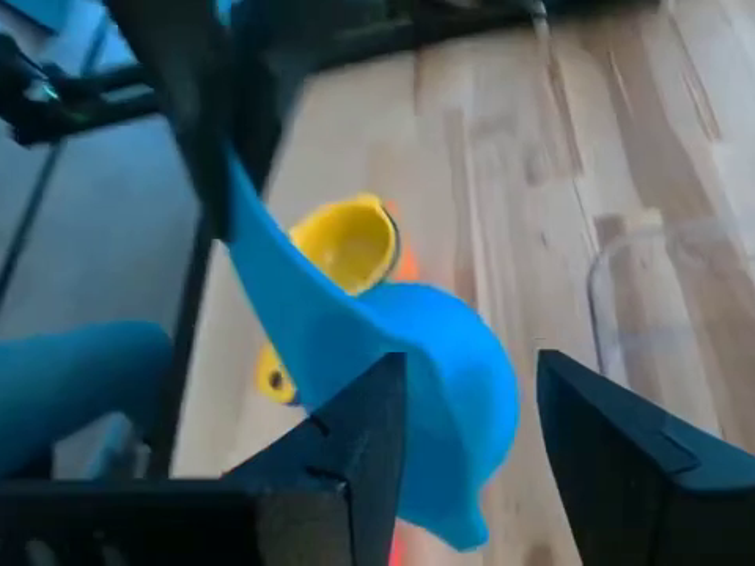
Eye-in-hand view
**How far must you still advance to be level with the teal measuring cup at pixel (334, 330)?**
1.9 cm.

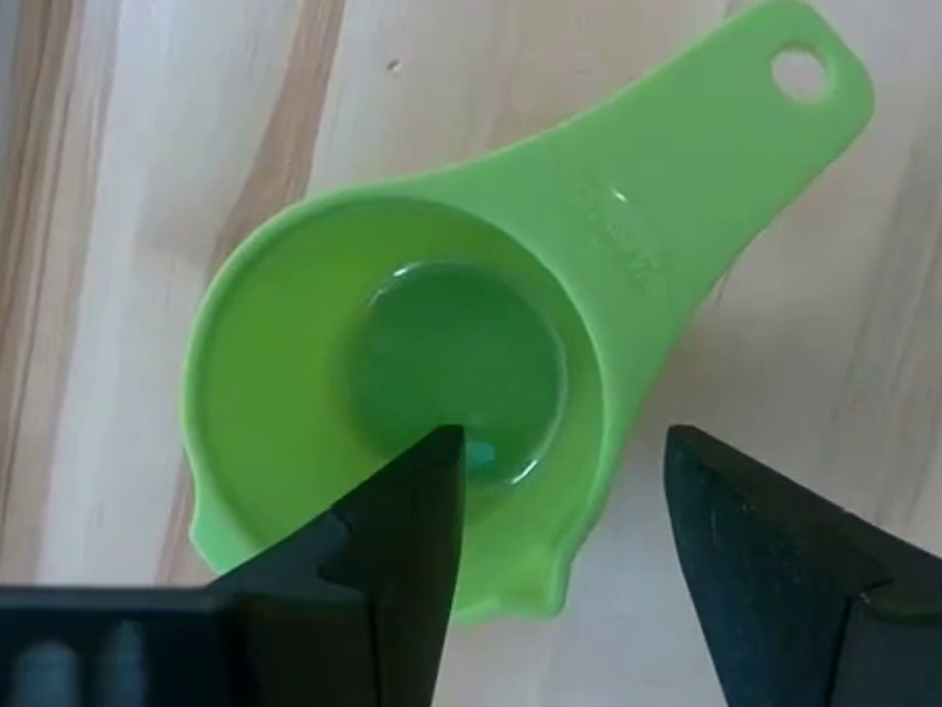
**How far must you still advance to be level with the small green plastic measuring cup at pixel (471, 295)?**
5.4 cm.

